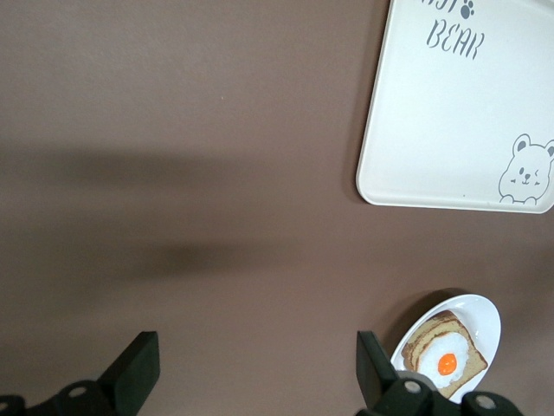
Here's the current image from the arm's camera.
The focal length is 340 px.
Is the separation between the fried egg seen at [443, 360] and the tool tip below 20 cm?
No

